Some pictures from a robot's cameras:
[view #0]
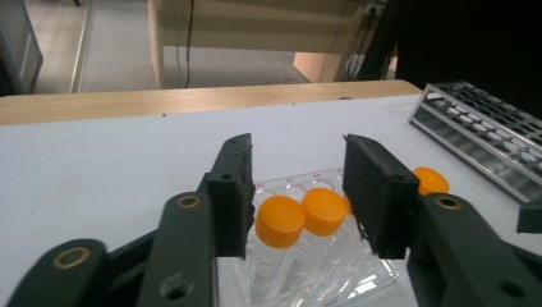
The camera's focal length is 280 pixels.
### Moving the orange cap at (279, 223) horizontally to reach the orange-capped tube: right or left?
Right

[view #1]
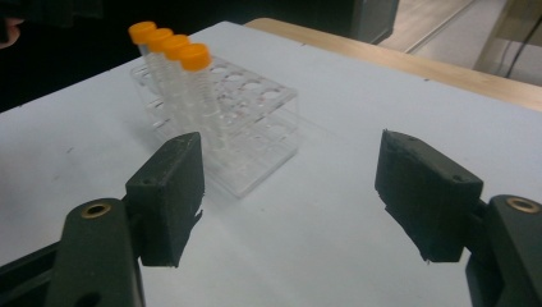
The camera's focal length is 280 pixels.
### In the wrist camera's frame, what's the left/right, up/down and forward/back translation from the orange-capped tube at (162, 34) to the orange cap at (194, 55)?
33 millimeters right, 27 millimeters down and 29 millimeters back

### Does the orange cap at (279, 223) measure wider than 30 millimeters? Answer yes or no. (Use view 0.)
No

